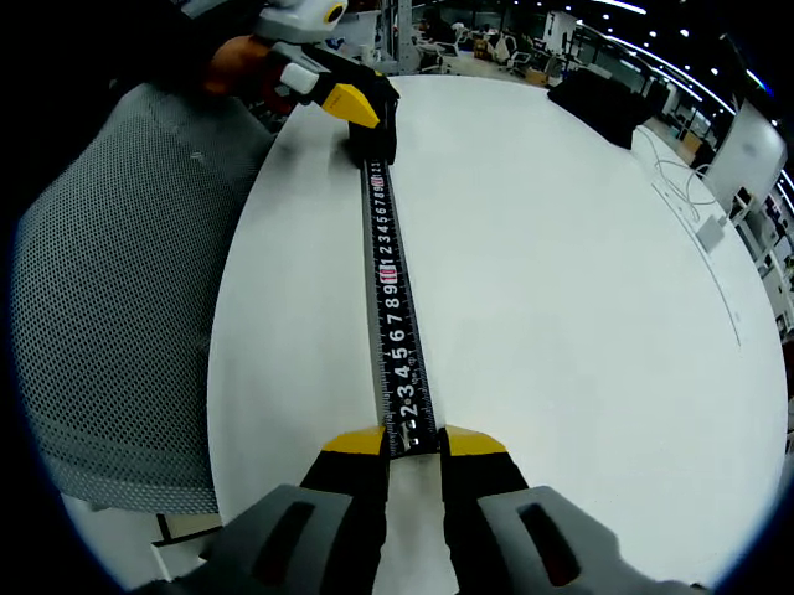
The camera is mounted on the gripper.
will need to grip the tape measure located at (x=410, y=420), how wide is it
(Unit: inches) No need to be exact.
I'd estimate 1 inch.
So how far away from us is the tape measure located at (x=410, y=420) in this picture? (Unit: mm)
Somewhere near 111 millimeters.
